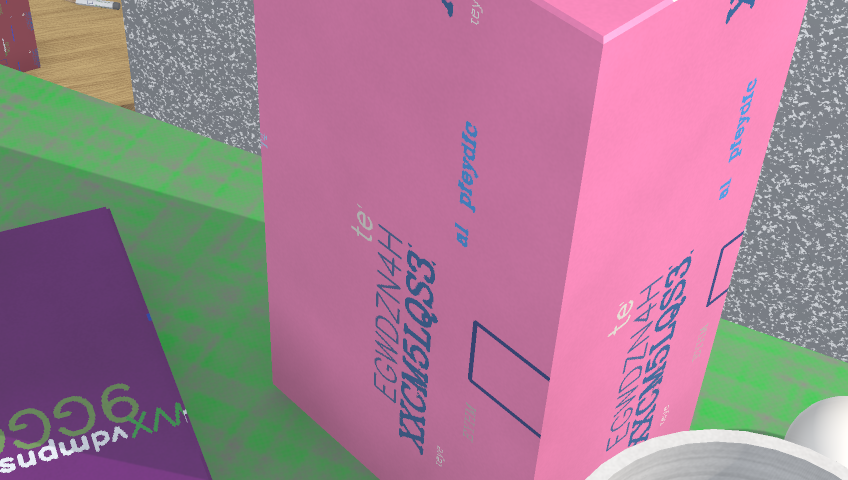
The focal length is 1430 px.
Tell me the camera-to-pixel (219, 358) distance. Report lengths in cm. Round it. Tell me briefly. It's 40 cm away.
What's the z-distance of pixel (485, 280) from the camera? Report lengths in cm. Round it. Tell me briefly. Close to 29 cm.
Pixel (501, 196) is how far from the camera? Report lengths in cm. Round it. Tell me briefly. 27 cm, roughly.
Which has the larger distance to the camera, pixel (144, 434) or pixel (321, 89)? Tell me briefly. Pixel (144, 434) sits farther back.
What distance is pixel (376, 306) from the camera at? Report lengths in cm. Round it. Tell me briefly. Roughly 33 cm from the viewpoint.
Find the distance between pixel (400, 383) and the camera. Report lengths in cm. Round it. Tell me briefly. It's about 34 cm away.
